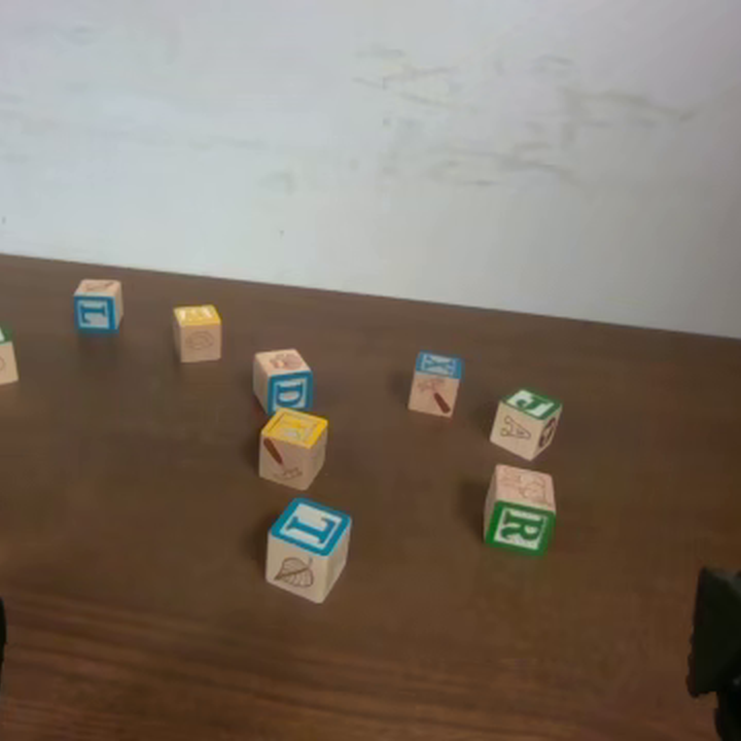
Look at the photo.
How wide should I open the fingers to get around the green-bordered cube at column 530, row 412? 37 mm
